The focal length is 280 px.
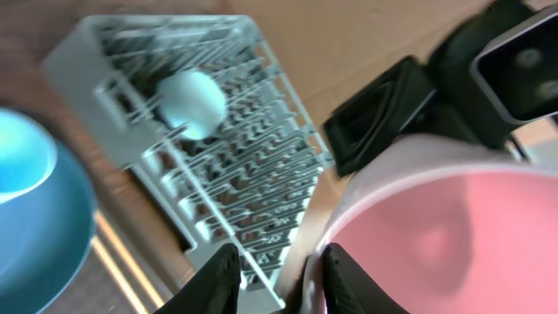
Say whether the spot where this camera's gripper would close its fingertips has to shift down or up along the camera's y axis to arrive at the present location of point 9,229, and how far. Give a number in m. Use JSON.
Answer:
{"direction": "down", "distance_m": 0.037}

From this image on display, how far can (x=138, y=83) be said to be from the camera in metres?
0.452

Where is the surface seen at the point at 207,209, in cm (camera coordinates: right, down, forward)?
(-10.1, 7.2, 39.0)

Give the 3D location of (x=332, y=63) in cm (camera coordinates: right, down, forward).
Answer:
(15.6, -28.5, 85.4)

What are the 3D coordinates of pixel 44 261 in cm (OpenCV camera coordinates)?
(-23.4, 10.2, 27.7)

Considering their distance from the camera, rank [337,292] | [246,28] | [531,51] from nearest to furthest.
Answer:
[337,292] < [531,51] < [246,28]

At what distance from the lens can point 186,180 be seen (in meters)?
0.377

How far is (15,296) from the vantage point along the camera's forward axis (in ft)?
0.828

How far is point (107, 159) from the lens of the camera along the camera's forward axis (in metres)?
0.385

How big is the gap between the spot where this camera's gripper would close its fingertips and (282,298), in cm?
53.7

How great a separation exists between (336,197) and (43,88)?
2.784ft

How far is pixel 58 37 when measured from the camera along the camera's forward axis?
39.3cm

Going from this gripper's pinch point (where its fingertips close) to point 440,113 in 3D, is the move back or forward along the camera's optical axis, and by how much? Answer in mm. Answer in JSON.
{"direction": "forward", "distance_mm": 64}

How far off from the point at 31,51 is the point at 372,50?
0.757 meters

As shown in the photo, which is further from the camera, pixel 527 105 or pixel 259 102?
pixel 259 102

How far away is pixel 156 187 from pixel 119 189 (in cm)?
5.0

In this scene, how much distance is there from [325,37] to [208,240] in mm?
681

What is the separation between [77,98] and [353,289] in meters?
0.417

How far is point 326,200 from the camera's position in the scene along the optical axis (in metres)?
0.930

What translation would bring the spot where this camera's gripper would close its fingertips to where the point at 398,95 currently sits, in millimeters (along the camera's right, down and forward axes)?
(62, -66, 52)

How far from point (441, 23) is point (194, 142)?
0.704 metres

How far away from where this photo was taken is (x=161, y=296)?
14.58 inches

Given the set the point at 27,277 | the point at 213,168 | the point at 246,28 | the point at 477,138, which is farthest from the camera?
the point at 246,28

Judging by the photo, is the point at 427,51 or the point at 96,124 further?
the point at 427,51

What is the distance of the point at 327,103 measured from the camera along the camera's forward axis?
35.68 inches

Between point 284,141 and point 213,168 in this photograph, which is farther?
point 284,141

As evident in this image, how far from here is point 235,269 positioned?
9.2 cm
